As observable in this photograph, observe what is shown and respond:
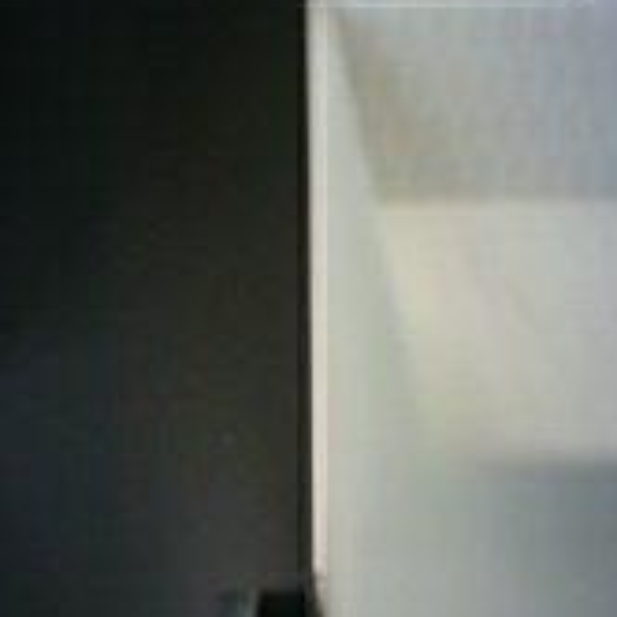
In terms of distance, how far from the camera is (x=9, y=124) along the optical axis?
0.123 metres

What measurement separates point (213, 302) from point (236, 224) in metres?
0.012

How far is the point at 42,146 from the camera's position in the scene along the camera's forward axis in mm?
125

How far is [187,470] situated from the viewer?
0.469 ft

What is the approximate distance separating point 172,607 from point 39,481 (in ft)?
0.121

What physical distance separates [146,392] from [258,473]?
0.028m

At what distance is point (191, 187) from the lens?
12.7 centimetres

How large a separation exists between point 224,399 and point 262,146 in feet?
0.117

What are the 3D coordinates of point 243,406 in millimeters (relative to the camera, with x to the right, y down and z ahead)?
(-15, 13, 139)

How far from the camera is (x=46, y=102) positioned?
0.122 metres

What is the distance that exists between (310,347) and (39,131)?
0.203 ft

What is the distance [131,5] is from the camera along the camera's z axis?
11.8 cm

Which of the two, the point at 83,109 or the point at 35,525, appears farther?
the point at 35,525

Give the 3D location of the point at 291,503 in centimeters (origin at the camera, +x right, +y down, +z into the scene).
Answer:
(-0.4, 2.7, 14.2)

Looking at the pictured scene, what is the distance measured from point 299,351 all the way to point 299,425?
1.1cm

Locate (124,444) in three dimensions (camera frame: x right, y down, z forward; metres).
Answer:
(-0.044, 0.018, 0.141)

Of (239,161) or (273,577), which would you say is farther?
(273,577)

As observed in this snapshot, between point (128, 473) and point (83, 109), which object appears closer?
point (83, 109)

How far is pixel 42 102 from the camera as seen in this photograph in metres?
0.122

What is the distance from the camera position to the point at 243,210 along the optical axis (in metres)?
0.128

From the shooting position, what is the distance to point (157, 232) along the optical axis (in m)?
0.129
